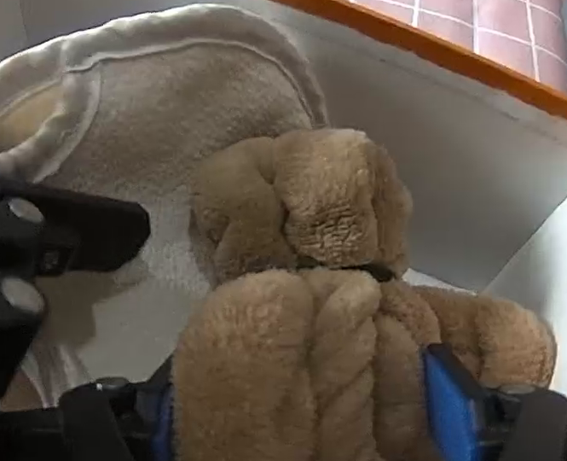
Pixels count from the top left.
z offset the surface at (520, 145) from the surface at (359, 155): 46 millimetres
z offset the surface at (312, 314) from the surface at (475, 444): 34 millimetres
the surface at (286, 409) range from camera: 112 millimetres
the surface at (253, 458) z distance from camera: 103 millimetres
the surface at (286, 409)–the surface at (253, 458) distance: 12 millimetres
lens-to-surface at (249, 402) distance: 108 millimetres
